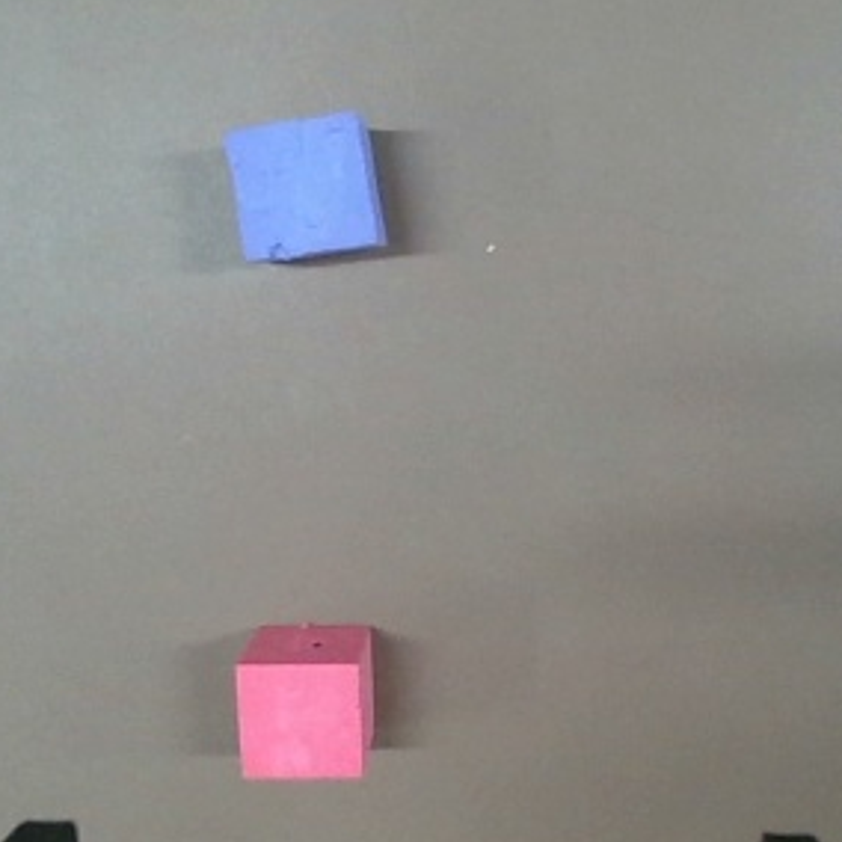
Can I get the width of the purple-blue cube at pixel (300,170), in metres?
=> 0.062 m or so.
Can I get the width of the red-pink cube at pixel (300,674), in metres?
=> 0.065 m or so.
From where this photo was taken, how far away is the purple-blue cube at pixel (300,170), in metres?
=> I'd say 0.512 m.
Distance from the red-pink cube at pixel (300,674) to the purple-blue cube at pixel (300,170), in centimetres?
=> It comes to 23.7 cm.
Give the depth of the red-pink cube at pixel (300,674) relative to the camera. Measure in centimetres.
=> 55.6 cm.
